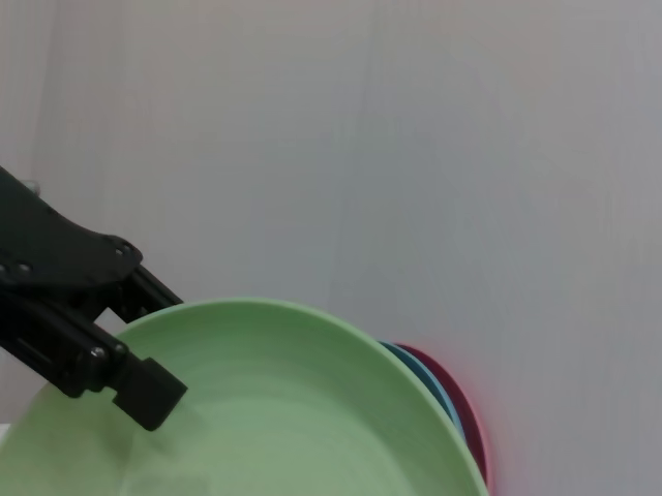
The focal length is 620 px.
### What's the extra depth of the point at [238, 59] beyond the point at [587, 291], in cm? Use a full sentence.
Subtracting the depth of the point at [587, 291] from that of the point at [238, 59] gives 17.2 centimetres.

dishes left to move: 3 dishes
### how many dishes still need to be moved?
3 dishes

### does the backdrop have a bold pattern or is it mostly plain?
mostly plain, with faint vertical streaks

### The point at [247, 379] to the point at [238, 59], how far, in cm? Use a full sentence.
The point at [238, 59] lies at a distance from the point at [247, 379] of about 43.1 centimetres.

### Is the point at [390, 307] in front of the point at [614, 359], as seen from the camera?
No.

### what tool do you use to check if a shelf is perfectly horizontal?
a spirit level

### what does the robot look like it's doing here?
it seems to be gripping one of the round dishes by its rim.

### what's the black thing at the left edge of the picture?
a robot gripper

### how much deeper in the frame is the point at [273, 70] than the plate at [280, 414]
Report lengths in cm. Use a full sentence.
From the viewpoint, the point at [273, 70] is farther than the plate at [280, 414] by approximately 33.0 centimetres.

